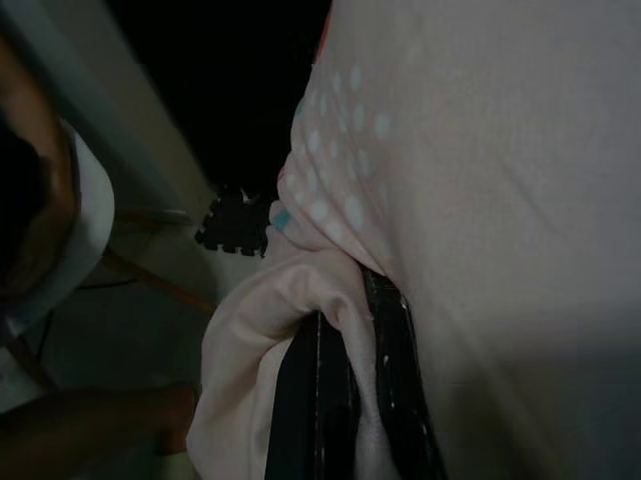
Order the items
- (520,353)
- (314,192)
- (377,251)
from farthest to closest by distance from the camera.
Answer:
(314,192) > (377,251) > (520,353)

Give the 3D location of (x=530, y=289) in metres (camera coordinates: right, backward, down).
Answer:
(0.030, -0.058, 0.007)

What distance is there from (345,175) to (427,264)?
1.67 inches

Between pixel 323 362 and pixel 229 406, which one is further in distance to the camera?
pixel 229 406

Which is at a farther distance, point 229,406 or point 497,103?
point 229,406

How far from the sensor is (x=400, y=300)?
3.22 inches

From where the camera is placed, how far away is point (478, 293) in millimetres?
61

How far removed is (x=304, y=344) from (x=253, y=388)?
3.0 centimetres

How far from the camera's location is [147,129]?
0.86 m

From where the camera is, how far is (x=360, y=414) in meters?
0.07

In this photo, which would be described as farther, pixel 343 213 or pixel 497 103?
pixel 343 213

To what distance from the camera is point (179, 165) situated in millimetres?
953

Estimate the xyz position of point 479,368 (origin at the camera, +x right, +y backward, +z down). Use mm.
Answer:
(24, -62, 19)

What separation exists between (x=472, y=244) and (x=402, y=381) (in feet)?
0.08

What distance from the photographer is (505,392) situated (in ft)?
0.20

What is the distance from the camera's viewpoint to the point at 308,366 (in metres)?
0.08

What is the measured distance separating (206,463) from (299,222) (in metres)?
0.07

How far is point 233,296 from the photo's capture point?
10.7cm

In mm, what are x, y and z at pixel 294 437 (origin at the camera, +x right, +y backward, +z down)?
(-4, -67, 32)

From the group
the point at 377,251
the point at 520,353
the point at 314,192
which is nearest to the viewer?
the point at 520,353

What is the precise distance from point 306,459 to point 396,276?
35mm

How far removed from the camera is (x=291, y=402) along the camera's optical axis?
2.85 inches

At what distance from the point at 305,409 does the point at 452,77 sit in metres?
0.06
